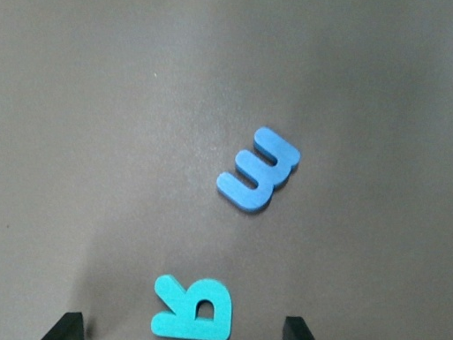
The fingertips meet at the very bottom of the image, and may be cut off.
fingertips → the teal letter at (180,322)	2.2 cm
